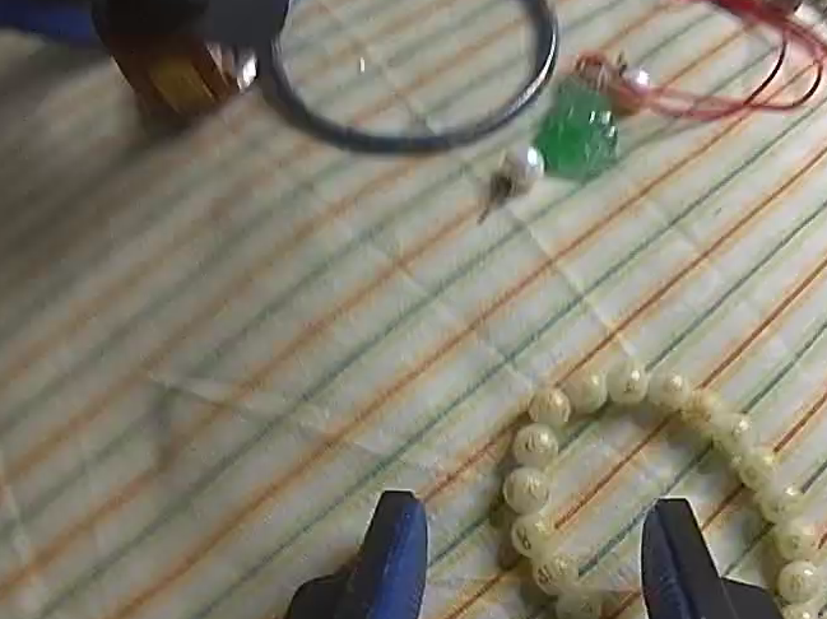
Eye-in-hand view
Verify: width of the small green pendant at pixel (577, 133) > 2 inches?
No.
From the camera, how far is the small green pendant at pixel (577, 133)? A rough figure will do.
7 inches.
